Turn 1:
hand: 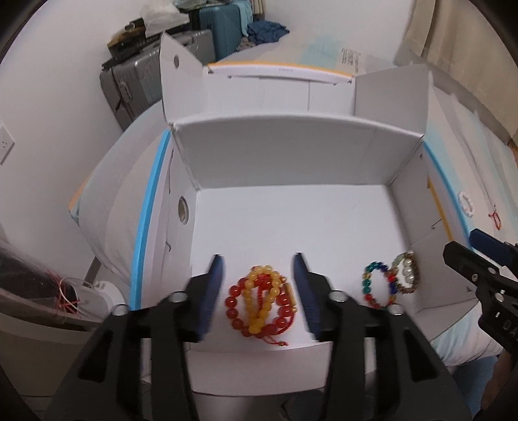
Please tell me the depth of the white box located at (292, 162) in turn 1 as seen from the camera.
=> approximately 9.7 in
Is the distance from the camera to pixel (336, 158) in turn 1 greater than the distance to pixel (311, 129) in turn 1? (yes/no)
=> yes
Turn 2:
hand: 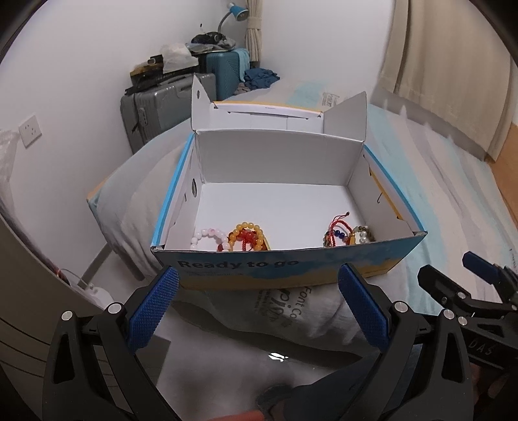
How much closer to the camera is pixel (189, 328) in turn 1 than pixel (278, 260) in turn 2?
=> 5.3 in
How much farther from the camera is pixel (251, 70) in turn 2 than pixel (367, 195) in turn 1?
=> 29.9 in
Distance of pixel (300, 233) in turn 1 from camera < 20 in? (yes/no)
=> yes
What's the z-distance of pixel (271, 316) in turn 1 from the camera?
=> approximately 8.1 in
